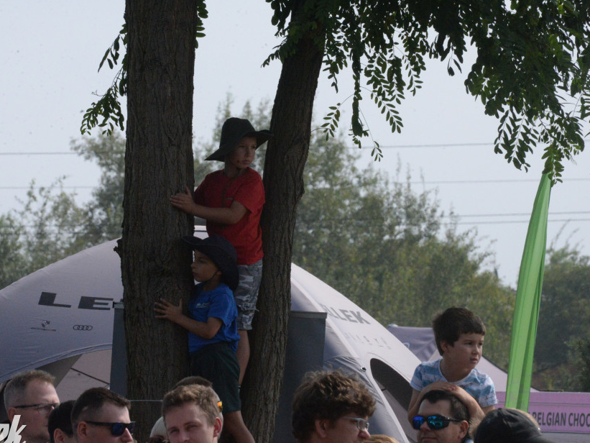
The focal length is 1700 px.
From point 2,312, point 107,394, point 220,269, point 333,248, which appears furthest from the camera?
point 333,248

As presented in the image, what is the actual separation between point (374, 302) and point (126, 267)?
218 ft

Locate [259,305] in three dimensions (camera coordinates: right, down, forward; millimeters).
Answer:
(-225, 525, 10624)

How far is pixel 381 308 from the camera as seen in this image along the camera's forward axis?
7548 cm

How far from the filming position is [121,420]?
310 inches

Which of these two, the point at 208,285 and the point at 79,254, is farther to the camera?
the point at 79,254

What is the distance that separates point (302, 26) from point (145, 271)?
1.84 meters

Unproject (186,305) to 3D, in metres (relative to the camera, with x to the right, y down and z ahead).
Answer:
(-0.61, 0.47, 9.47)

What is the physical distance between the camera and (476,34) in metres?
9.89

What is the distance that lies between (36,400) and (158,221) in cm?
135

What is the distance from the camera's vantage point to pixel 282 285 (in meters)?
10.7

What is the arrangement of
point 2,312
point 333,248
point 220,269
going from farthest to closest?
point 333,248
point 2,312
point 220,269

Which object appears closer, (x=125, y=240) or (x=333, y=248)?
(x=125, y=240)

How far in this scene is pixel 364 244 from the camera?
254 ft

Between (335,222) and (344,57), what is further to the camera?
(335,222)

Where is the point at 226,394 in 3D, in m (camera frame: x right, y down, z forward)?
(-0.39, 1.00, 9.79)

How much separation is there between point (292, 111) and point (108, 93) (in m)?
2.05

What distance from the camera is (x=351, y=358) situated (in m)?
18.1

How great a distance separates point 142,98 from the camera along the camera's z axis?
30.5ft

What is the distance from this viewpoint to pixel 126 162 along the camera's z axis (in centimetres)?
941

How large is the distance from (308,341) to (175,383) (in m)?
2.16

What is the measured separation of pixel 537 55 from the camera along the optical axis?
379 inches

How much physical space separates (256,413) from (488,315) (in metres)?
70.0
